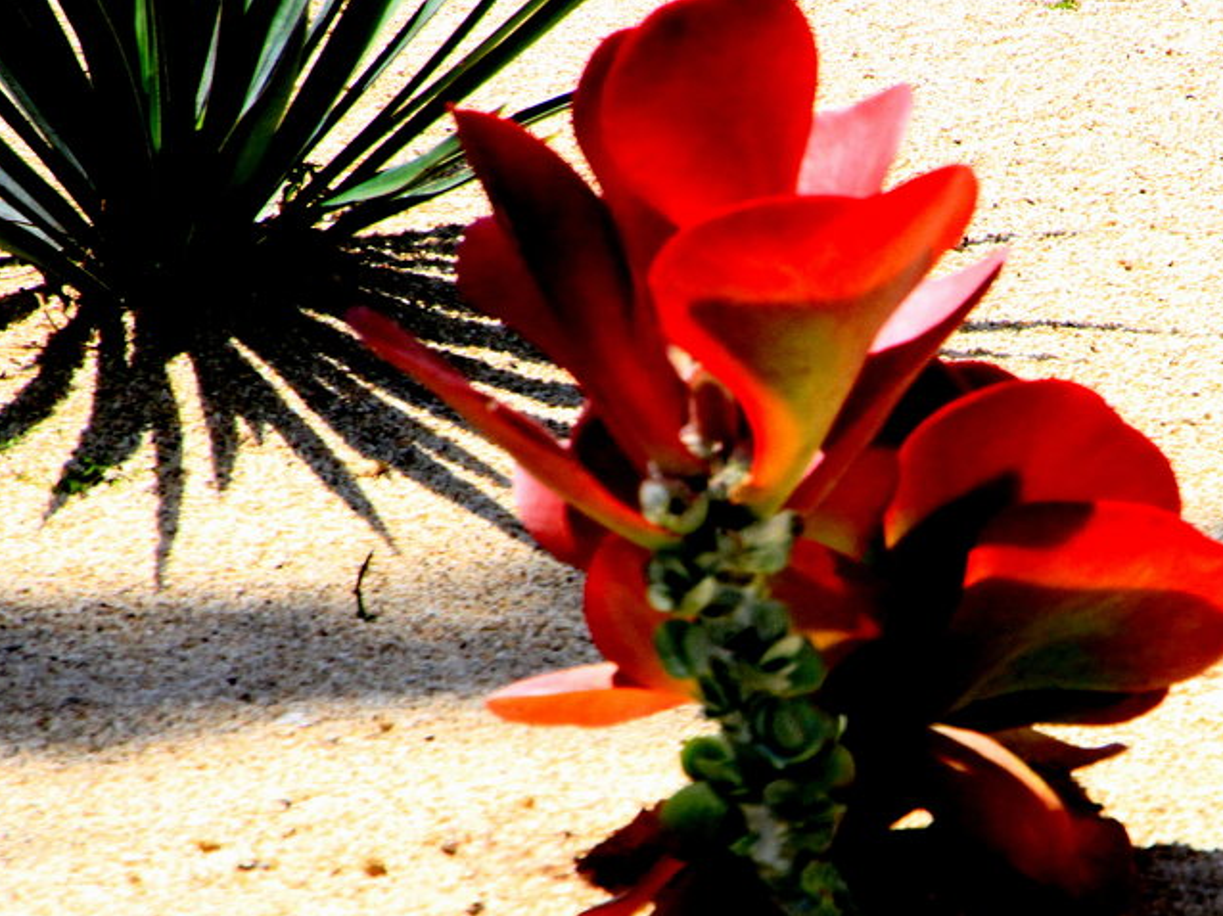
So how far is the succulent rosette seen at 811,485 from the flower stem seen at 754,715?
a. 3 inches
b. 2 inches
a

